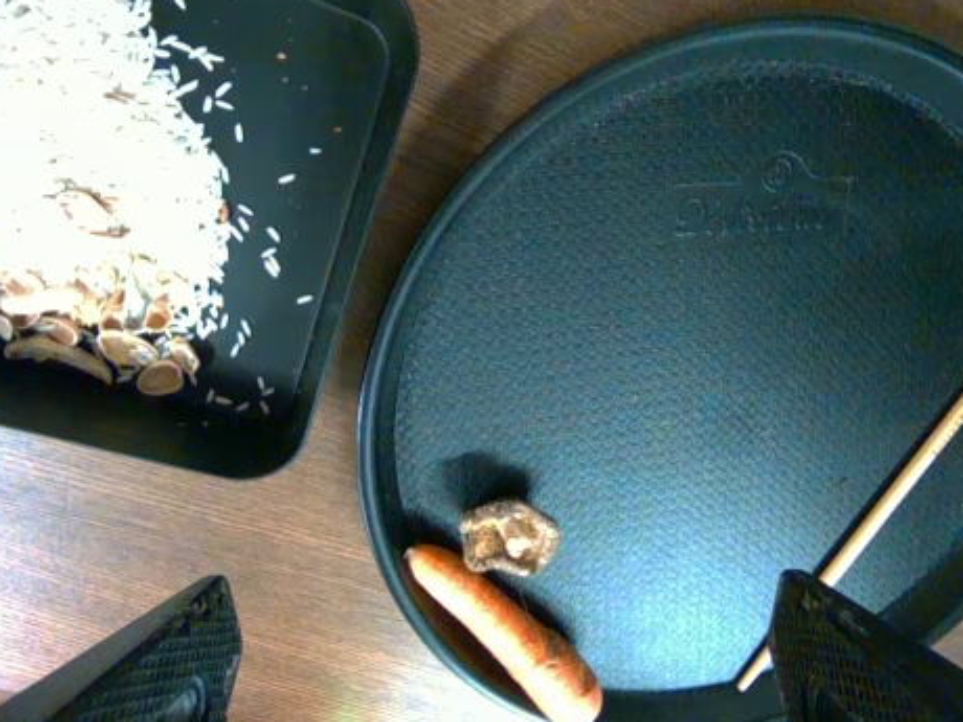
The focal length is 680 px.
To reach the round tray seen at (733, 262), the carrot would have to move horizontally in the image, toward the right.
Considering only the image's vertical axis, the way the round tray seen at (733, 262) lies from the carrot is up.
